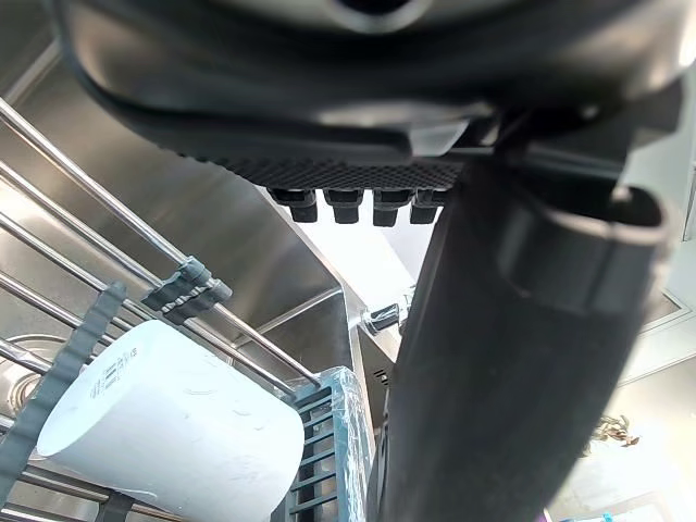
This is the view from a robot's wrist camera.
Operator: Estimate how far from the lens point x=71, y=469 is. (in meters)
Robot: 0.137 meters
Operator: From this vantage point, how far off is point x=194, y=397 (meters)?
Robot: 0.163 meters
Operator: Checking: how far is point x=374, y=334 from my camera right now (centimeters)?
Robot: 47.5 centimeters
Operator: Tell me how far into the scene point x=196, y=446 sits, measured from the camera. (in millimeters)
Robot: 156 millimeters
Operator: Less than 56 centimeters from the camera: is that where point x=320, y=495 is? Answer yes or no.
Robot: yes
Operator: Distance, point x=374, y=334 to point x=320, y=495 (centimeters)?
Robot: 24.1 centimeters
